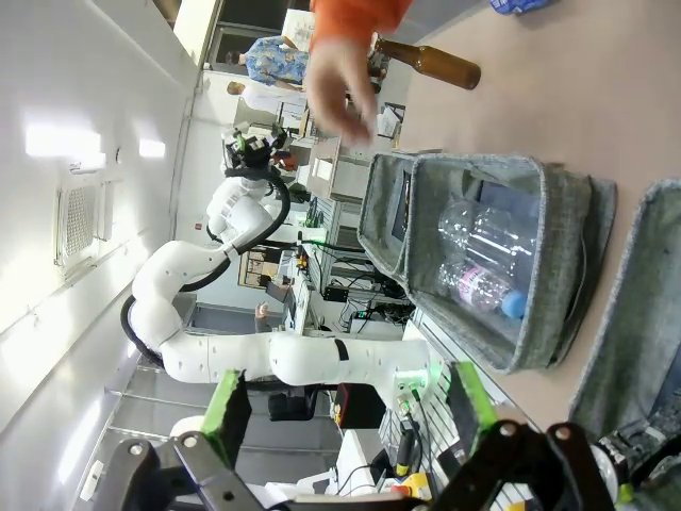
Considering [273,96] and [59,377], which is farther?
[273,96]

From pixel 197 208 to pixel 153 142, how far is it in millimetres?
1557

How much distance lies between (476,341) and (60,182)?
2809 mm

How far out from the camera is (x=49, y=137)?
6.237 feet

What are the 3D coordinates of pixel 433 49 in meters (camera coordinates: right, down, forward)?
(0.163, -0.370, 0.584)

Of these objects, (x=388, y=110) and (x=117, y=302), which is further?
(x=117, y=302)

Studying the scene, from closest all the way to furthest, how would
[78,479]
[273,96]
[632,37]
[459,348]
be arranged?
1. [632,37]
2. [459,348]
3. [78,479]
4. [273,96]

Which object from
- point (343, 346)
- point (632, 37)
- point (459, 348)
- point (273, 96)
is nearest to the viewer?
point (632, 37)

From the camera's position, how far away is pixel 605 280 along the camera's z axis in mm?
325

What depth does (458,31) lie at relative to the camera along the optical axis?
683 millimetres

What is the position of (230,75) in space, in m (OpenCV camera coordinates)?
(-1.593, -2.705, 4.944)

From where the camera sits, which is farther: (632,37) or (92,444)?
(92,444)

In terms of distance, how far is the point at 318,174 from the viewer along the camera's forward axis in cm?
228.2

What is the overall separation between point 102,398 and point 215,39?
5025mm

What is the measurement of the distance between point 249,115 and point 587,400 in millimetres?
5623

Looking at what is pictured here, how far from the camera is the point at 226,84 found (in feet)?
16.203

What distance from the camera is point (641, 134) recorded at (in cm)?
28.2

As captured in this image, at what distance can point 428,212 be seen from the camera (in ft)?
1.919

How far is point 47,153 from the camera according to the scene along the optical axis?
1.922 metres

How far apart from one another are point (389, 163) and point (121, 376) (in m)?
4.031

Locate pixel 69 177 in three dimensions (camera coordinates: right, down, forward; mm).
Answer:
(-1986, -619, 2268)

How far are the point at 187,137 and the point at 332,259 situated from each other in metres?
4.006

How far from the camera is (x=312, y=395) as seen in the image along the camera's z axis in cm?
293.6
